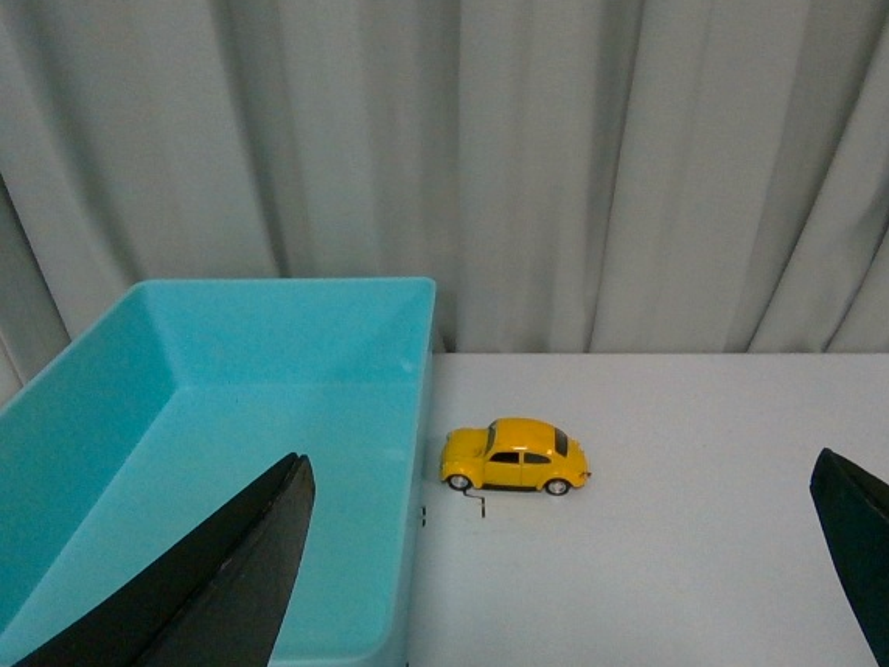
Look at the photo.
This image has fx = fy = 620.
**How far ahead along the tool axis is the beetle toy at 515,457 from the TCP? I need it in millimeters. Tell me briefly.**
Something like 251mm.

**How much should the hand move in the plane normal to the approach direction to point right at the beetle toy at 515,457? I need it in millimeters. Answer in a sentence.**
It's 4mm right and 224mm down in the gripper's frame.

